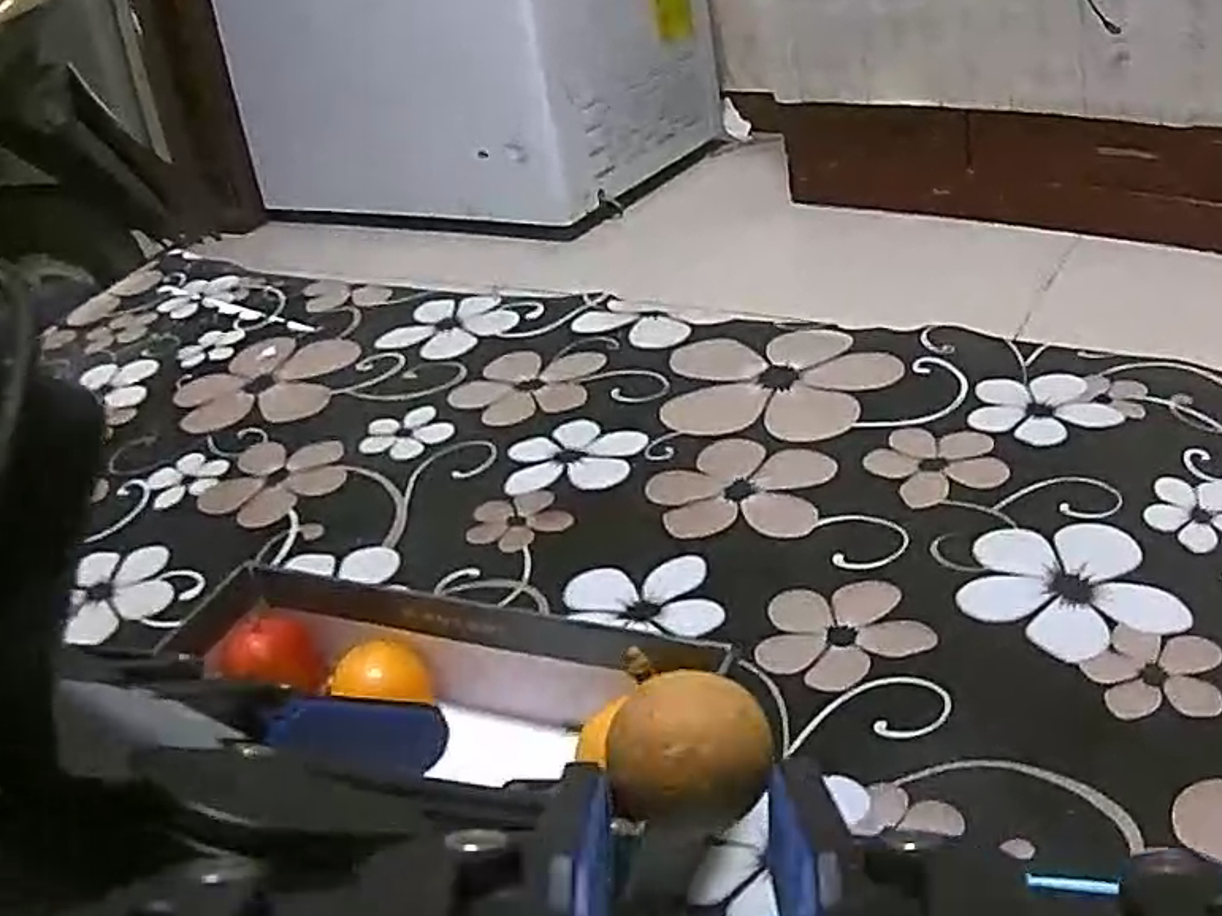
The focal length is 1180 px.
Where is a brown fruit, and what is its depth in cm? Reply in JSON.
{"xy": [691, 748], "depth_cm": 14.4}
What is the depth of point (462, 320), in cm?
61.1
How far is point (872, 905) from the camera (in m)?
0.095
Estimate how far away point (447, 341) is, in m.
0.594
